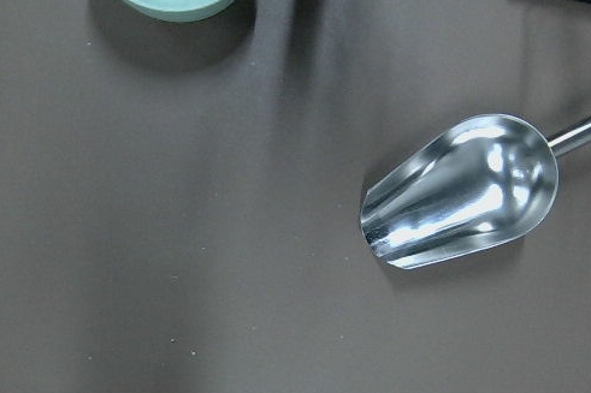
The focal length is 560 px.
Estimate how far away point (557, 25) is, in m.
0.471
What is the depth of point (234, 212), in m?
0.445
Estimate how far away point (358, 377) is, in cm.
44.2
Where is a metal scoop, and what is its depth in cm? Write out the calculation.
Pixel: (479, 188)
Edges: (497, 114), (534, 226)
Size in pixels = sqrt((534 - 497)**2 + (226 - 114)**2) = 118 px
True size ~ 8.8 cm
Distance = focal length * true size / size in pixels = 560 * 8.8 / 118 = 41.8 cm
